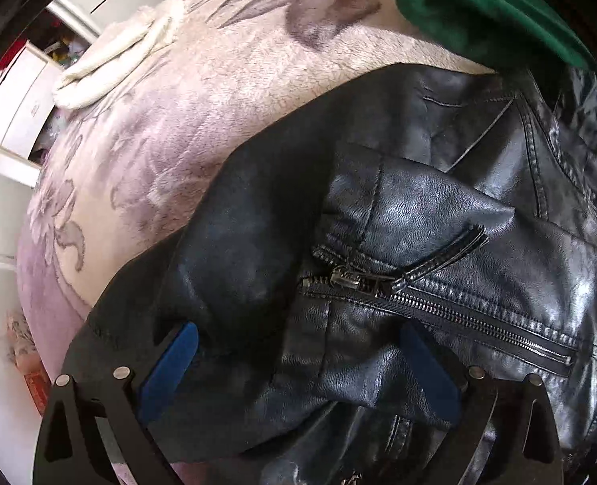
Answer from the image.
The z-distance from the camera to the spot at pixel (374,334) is 0.100m.
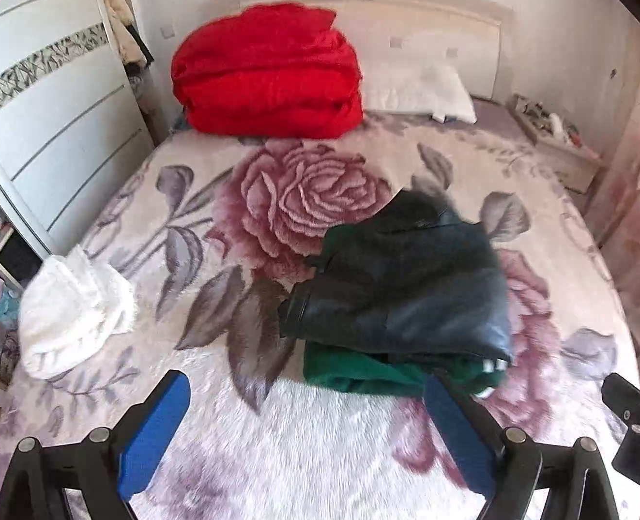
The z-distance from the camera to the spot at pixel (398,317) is 0.318m.
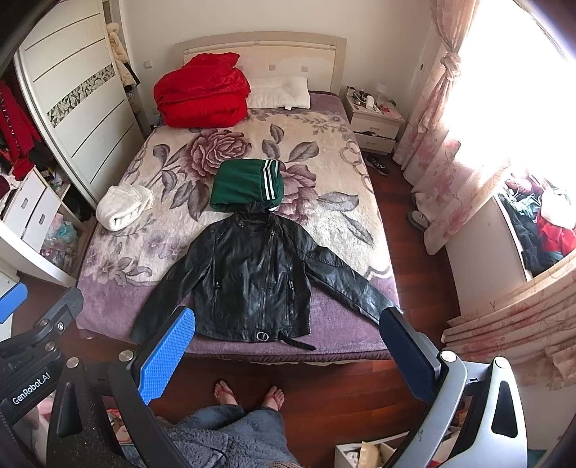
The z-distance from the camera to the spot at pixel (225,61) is 1.181m.
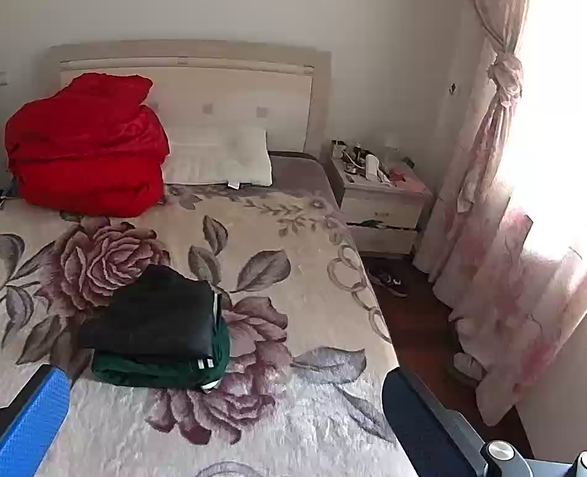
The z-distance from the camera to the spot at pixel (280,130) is 1.952m.
